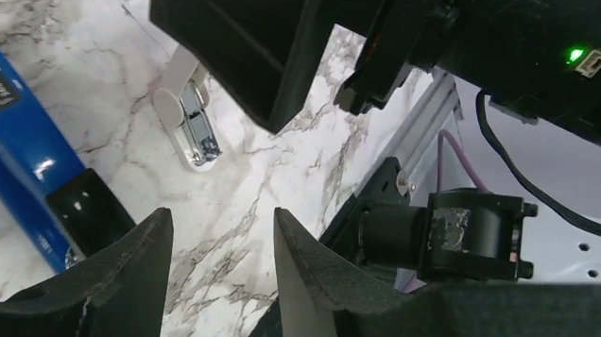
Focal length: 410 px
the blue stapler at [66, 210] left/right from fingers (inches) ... 2.7 left
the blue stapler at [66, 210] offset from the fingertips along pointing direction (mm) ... 17
